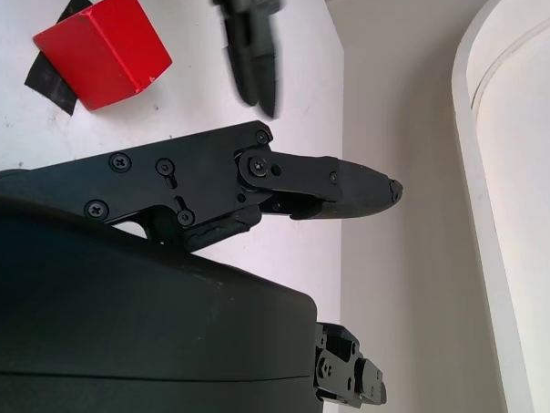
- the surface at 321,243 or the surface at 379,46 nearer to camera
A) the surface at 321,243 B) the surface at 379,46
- A)
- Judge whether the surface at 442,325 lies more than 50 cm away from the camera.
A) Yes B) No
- A)
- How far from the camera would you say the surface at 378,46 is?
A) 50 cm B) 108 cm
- B)
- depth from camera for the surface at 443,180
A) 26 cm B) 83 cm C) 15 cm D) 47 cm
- B)
